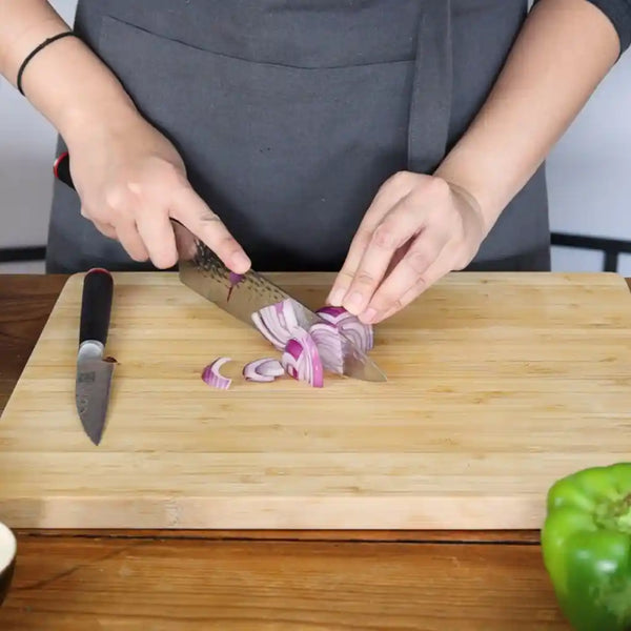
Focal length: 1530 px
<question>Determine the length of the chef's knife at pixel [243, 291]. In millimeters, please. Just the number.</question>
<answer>295</answer>
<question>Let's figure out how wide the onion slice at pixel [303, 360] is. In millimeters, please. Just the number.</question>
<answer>27</answer>
